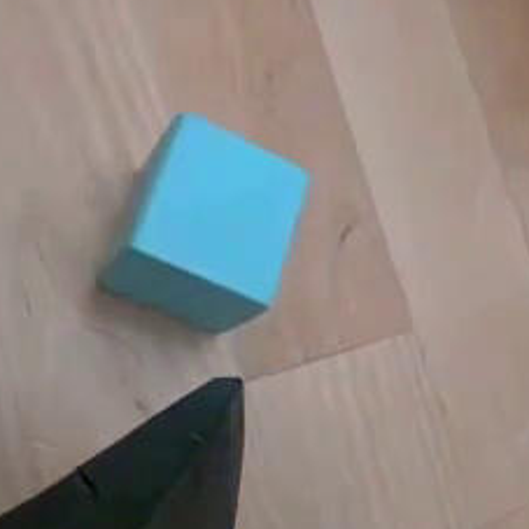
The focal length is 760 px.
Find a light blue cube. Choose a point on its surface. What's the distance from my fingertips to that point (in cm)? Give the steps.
Where the fingertips would meet: at (397, 404), depth ≈ 10.9 cm
Light blue cube: at (196, 259), depth ≈ 13.8 cm
Ahead = object depth − fingertip depth = 13.8 − 10.9 = 2.9 cm
Right of the fingertips ≈ -3.4 cm
Down from the fingertips ≈ -2.1 cm
Straight-line distance = √(ahead² + right² + down²) = √(2.9² + (-3.4)² + (-2.1)²) = 4.9 cm
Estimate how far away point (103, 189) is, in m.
0.16
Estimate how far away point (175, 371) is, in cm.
16.1
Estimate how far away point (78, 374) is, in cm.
15.2
